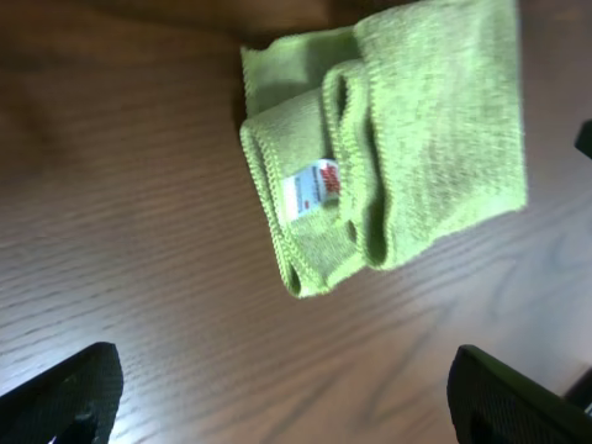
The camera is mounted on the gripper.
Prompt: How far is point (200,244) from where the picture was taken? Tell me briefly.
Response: Seen from the camera, point (200,244) lies at a depth of 17.3 cm.

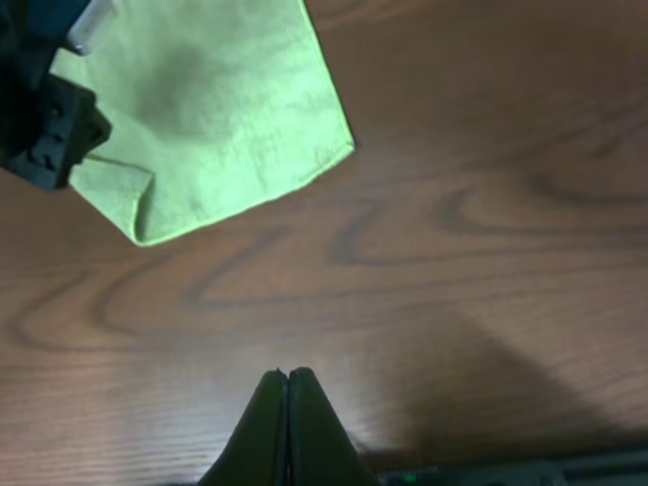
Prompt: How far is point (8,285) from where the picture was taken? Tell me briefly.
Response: Seen from the camera, point (8,285) lies at a depth of 41.2 cm.

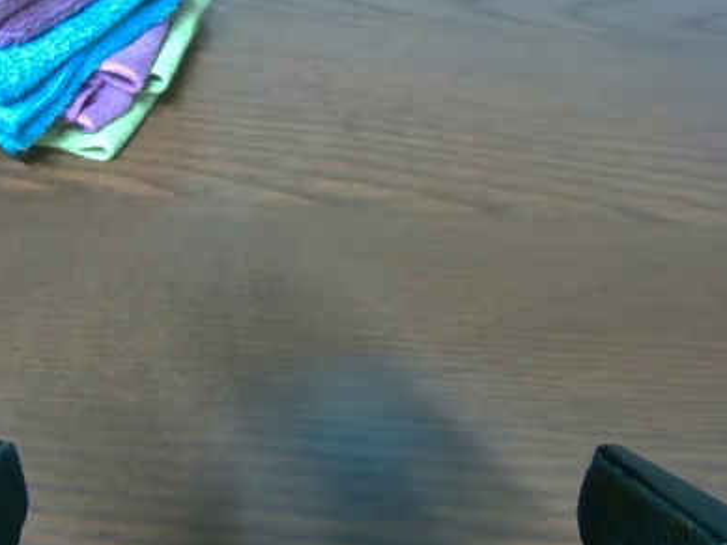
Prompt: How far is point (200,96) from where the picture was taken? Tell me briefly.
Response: Seen from the camera, point (200,96) lies at a depth of 35.5 cm.

